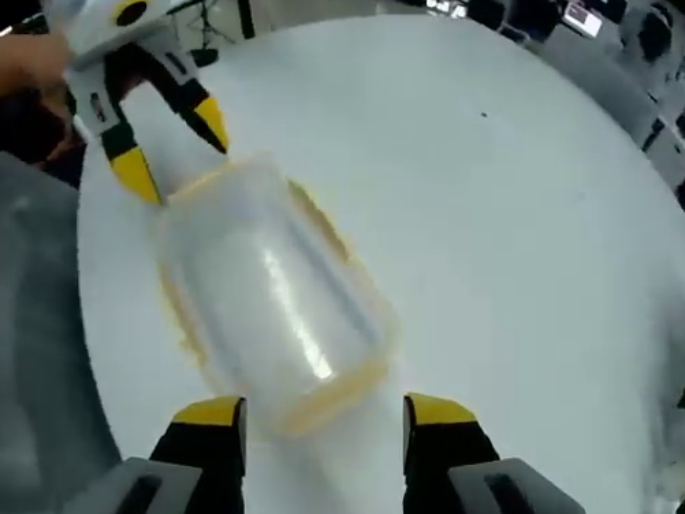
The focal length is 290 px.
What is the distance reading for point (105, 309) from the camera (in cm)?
21.8

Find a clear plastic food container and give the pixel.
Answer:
(270, 302)

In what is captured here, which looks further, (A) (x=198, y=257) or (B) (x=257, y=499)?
(A) (x=198, y=257)

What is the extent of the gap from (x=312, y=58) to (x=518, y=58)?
0.604m

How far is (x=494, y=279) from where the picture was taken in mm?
246

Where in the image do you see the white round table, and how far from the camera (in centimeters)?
(522, 198), 29.4 centimeters

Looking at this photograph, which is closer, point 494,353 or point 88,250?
point 494,353

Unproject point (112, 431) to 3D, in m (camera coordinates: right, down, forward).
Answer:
(-0.207, 0.161, 0.165)

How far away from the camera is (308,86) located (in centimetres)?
38.2

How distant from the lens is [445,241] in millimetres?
262

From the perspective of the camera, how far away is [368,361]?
0.212 metres

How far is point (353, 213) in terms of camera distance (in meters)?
0.273

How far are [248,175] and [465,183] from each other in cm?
24.0

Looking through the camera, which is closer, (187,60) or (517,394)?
(187,60)

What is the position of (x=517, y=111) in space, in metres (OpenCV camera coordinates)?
(0.311, -0.254, 0.393)

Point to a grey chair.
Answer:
(10,335)

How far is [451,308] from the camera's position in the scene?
23.3cm

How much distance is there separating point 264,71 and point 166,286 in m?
0.393

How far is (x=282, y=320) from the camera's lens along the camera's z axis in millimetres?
225

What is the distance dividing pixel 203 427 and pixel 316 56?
1.839 ft
